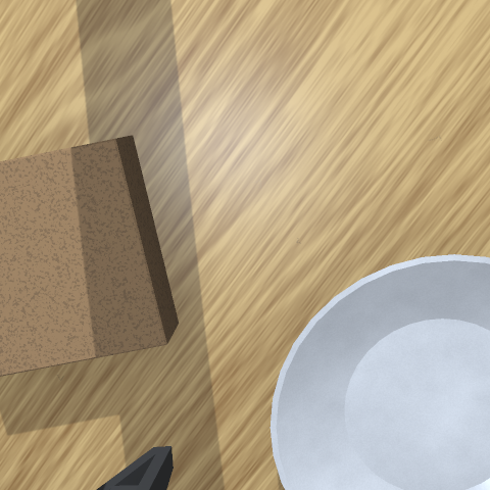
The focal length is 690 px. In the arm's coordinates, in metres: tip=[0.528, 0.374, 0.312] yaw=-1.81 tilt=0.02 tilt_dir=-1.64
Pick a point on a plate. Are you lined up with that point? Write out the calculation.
Plate: at (444, 383)
Where the gripper would land: (327, 242)
Offset right in the picture ≈ 0.060 m
Offset up in the picture ≈ -0.077 m
Picture right, in the arm's axes = (cos(yaw), sin(yaw)) = (cos(-1.81), sin(-1.81)) = (-0.237, -0.972)
Picture up, in the arm's axes = (-sin(yaw), cos(yaw)) = (0.972, -0.237)
Move = offset right × picture right + offset up × picture up = 0.060 × (-0.237, -0.972) + (-0.077) × (0.972, -0.237) = (-0.089, -0.040) m
Goal = tip + move = (0.528, 0.374) + (-0.089, -0.040) = (0.439, 0.334) m
Length of the move = √((-0.089)² + (-0.040)²) = 0.098 m
Lined up (within 0.02 m)? 0.098 ≥ 0.02, so no
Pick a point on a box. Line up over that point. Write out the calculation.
Box: at (49, 257)
Where the gripper would land: (327, 242)
Offset right in the picture ≈ -0.129 m
Offset up in the picture ≈ 0.004 m
Picture right, in the arm's axes = (cos(yaw), sin(yaw)) = (cos(-1.81), sin(-1.81)) = (-0.237, -0.972)
Picture up, in the arm's axes = (-sin(yaw), cos(yaw)) = (0.972, -0.237)
Move = offset right × picture right + offset up × picture up = -0.129 × (-0.237, -0.972) + 0.004 × (0.972, -0.237) = (0.034, 0.124) m
Goal = tip + move = (0.528, 0.374) + (0.034, 0.124) = (0.562, 0.498) m
Length of the move = √(0.034² + 0.124²) = 0.129 m
Lined up to begin with (within 0.02 m)? 0.129 ≥ 0.02, so no
